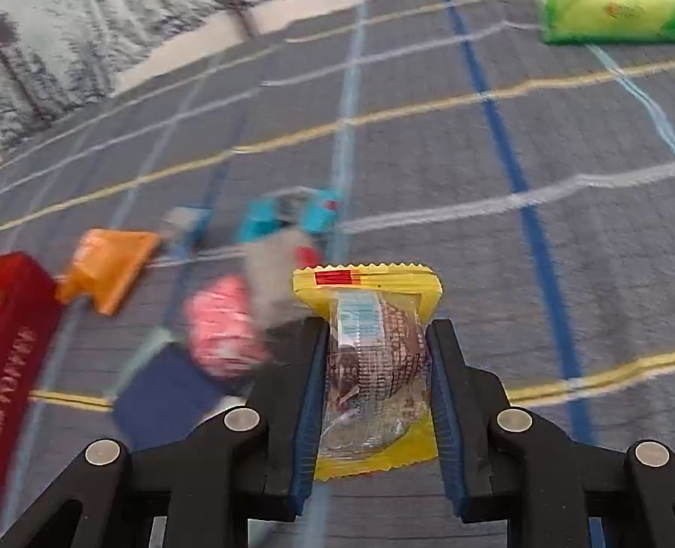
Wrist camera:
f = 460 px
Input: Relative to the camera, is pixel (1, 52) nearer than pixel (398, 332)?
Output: No
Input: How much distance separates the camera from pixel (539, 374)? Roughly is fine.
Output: Around 0.17 m
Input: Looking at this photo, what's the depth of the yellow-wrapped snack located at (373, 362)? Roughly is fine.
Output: Around 0.11 m
